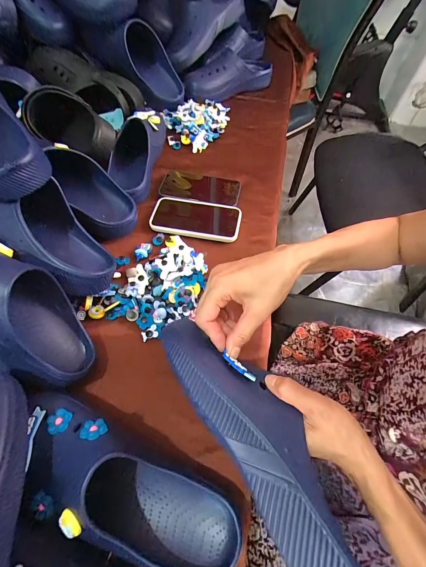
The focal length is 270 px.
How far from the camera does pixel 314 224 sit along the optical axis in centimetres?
138.3

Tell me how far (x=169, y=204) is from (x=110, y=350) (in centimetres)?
31.1

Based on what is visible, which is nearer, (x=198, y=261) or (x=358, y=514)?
(x=358, y=514)

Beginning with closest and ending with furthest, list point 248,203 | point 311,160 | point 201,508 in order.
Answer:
1. point 201,508
2. point 248,203
3. point 311,160

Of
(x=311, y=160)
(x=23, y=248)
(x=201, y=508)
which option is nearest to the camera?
(x=201, y=508)

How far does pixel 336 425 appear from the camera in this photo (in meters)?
0.233

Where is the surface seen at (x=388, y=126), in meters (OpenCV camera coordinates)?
(1.226, -1.094, 1.890)

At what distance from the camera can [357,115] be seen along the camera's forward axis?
1807 millimetres

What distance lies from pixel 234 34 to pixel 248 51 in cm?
5.8

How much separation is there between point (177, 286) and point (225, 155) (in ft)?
1.281

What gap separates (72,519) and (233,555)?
0.520 ft

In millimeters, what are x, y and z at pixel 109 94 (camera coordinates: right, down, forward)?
(-239, -435, 624)

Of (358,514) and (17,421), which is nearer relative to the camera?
(17,421)

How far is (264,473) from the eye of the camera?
0.210 meters

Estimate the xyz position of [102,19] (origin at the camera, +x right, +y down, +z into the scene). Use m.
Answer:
(-0.260, -0.623, 0.639)

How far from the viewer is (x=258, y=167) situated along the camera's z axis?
0.646m

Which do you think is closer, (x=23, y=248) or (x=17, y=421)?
(x=17, y=421)

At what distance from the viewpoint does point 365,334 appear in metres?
0.479

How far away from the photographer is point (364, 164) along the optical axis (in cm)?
102.5

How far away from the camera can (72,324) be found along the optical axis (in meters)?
0.378

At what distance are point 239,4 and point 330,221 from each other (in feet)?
2.568

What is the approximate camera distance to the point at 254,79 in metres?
0.774

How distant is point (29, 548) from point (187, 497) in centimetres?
14.7
